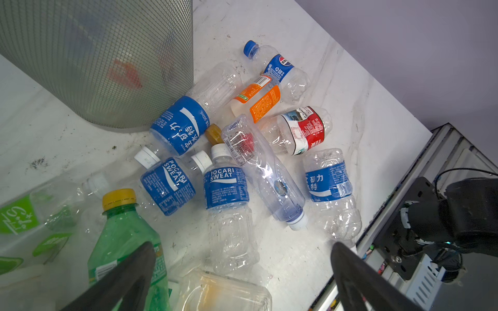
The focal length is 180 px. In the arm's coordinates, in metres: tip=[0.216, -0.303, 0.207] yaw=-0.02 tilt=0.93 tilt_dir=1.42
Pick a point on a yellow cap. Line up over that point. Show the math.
Yellow cap: pixel (119, 199)
Spot straight below the gripper: (224, 248)
Gap right in the picture ≈ -0.112 m
Gap up in the picture ≈ 0.045 m
Picture right, in the arm's axes = (cos(yaw), sin(yaw)) = (cos(-0.02), sin(-0.02)) = (1.000, -0.020)
Picture up, in the arm's axes = (-sin(yaw), cos(yaw)) = (0.020, 1.000)
Move = gap right · picture right + gap up · picture up = -0.112 · (1.000, -0.020) + 0.045 · (0.020, 1.000) = (-0.111, 0.047) m
New position = tip + move = (0.216, -0.303) + (-0.111, 0.047) = (0.105, -0.256) m
Length of the move = √((-0.111)² + 0.047²) = 0.121 m
Lined up already (within 0.02 m)? 0.121 ≥ 0.02, so no
